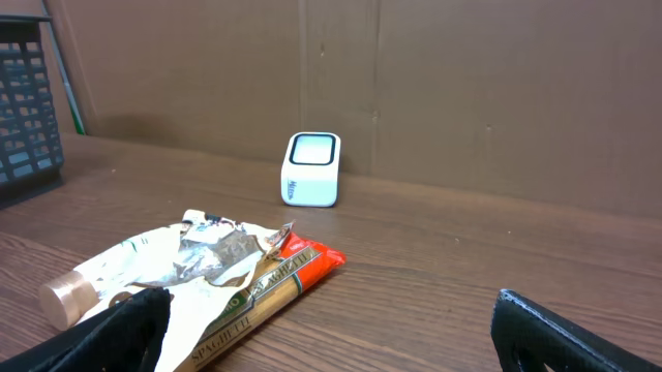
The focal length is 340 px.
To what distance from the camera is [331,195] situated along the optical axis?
1.733 ft

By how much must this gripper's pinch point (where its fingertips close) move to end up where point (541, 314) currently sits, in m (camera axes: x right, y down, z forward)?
(0.048, -0.006, -0.020)

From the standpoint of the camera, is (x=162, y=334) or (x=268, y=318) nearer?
(x=162, y=334)

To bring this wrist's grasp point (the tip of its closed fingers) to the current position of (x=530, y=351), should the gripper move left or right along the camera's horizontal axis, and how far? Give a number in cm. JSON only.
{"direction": "right", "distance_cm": 4.8}

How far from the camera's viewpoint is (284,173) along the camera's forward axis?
524 millimetres

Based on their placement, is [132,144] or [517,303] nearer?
[517,303]

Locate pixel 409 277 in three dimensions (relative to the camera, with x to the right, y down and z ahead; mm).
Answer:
(93, 107, 387)

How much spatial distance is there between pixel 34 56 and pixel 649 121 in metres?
0.92

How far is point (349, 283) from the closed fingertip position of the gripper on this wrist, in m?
0.29

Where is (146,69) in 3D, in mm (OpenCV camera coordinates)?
(-421, -267, 773)

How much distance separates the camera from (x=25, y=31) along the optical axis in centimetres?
50.2

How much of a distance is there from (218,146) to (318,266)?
0.51 meters

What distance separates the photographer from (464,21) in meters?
0.50

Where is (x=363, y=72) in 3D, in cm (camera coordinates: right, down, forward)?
(6.2, -19.7, 59.0)

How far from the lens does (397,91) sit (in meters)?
0.58

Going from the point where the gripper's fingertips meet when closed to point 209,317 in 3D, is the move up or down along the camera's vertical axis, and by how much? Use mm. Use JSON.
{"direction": "down", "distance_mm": 63}

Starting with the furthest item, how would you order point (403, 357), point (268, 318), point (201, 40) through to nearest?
1. point (201, 40)
2. point (268, 318)
3. point (403, 357)

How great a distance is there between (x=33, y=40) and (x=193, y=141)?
338mm

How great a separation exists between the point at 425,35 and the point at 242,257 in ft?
1.44

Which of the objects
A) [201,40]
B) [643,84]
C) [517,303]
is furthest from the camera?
[201,40]

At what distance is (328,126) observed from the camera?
0.66 metres

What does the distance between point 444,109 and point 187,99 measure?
55.4cm

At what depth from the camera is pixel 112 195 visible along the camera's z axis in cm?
57.4

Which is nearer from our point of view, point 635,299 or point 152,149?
point 635,299

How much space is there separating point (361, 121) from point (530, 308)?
0.57 m

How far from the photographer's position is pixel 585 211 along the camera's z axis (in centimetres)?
53.0

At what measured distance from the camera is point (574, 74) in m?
0.48
